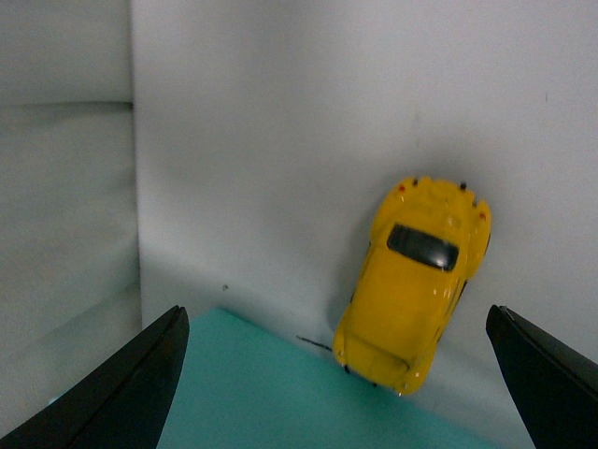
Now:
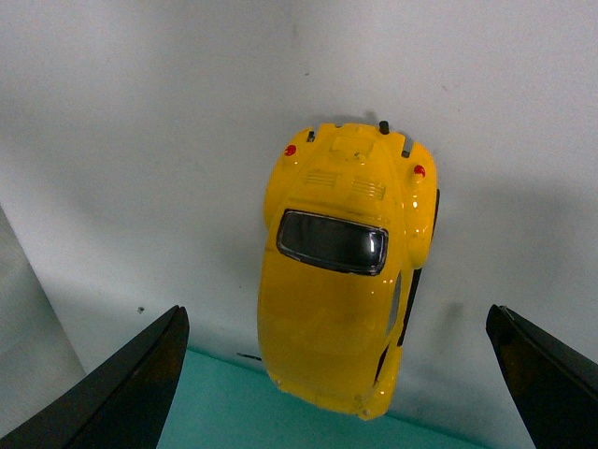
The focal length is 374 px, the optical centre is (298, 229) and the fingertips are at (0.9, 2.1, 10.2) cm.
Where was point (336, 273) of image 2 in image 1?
[424, 267]
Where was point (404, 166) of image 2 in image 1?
[473, 211]
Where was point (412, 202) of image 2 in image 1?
[475, 235]
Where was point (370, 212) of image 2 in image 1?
[451, 234]
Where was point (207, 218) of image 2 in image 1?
[311, 224]
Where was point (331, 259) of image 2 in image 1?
[420, 258]
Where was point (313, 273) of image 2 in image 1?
[408, 265]
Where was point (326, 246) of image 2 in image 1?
[419, 249]
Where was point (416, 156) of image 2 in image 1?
[480, 207]
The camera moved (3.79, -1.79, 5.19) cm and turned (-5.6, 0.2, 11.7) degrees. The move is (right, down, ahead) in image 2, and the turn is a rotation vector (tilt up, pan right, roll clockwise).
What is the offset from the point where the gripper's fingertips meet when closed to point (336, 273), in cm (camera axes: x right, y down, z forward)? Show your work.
Same point in image 1: (424, 267)
Lens distortion: small
Corrected for the turn = (424, 267) rotated by (5.6, -0.2, -11.7) degrees = (424, 204)
Disparity in x = 424 - 336 = 88 px
Pixels from centre = 424 - 298 = 126 px
Depth = (focal length * move right - pixels from centre * move ahead) / disparity = (374 * 3.79 - 126 * 5.19) / 88 = (1417.46 - 653.94) / 88 = 763.52 / 88 = 8.7 cm
Right of the camera = (x - centre x) * depth / focal length = (336 - 298) * 8.7 / 374 = 0.9 cm
Down from the camera = (y - centre y) * depth / focal length = (273 - 229) * 8.7 / 374 = 1.0 cm
From the fingertips = (right, down, depth) - fingertips = (0.9, 1.0, 8.7) - (0.9, 2.1, 10.2) = (0.0, -1.1, -1.5) cm
Is that point where the fingertips would close? maybe
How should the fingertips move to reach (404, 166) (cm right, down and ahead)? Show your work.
Same point in image 1: (473, 211)
Lens distortion: small
Corrected for the turn = (473, 211) rotated by (5.6, -0.2, -11.7) degrees = (463, 139)
Disparity in x = 463 - 404 = 59 px
Pixels from centre = 463 - 298 = 165 px
Depth = (focal length * move right - pixels from centre * move ahead) / disparity = (374 * 3.79 - 165 * 5.19) / 59 = (1417.46 - 856.35) / 59 = 561.11 / 59 = 9.5 cm
Right of the camera = (x - centre x) * depth / focal length = (404 - 298) * 9.5 / 374 = 2.7 cm
Down from the camera = (y - centre y) * depth / focal length = (166 - 229) * 9.5 / 374 = -1.6 cm
From the fingertips = (right, down, depth) - fingertips = (2.7, -1.6, 9.5) - (0.9, 2.1, 10.2) = (1.8, -3.7, -0.7) cm
Is that point where the fingertips would close? no
